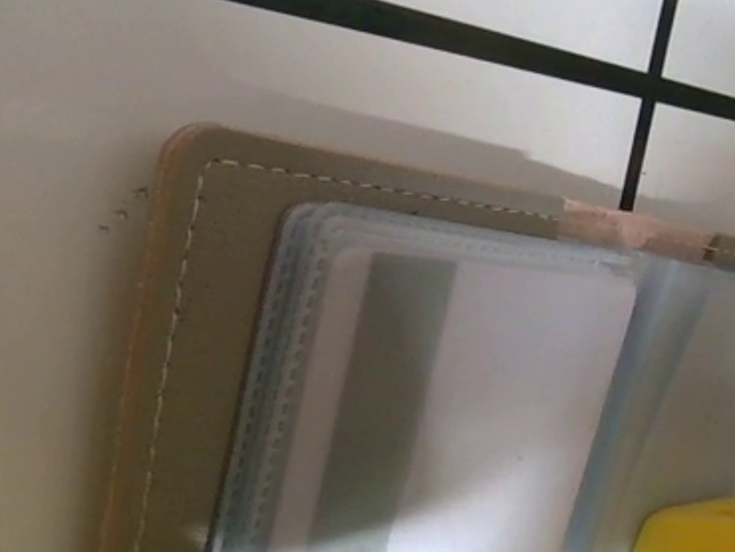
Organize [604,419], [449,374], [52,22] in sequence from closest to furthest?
[52,22] < [449,374] < [604,419]

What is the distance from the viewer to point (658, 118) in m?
0.131

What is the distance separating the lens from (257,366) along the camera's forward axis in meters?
0.087

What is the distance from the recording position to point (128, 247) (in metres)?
0.084

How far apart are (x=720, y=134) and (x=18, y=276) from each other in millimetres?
120

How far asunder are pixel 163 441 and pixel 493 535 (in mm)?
55

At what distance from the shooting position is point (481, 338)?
10.4 cm

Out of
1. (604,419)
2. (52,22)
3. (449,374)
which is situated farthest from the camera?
(604,419)

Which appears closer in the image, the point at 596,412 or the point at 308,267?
the point at 308,267

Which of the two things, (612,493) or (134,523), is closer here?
(134,523)

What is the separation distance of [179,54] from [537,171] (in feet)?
0.187

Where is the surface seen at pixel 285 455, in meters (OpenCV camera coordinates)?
(-0.010, 0.021, 0.091)

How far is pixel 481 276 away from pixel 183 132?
0.136 feet

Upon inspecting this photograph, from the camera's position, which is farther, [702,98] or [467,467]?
[702,98]

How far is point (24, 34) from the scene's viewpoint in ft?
0.242

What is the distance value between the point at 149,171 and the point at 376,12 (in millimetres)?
33

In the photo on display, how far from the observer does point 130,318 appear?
3.37 inches

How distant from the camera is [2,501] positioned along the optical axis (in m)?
0.082

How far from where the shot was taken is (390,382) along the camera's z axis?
97 mm

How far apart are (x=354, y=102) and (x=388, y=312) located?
0.026 meters

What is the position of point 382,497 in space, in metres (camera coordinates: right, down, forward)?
(0.002, 0.029, 0.101)

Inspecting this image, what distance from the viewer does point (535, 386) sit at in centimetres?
11.3

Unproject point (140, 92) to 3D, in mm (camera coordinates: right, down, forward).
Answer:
(-23, -19, 81)
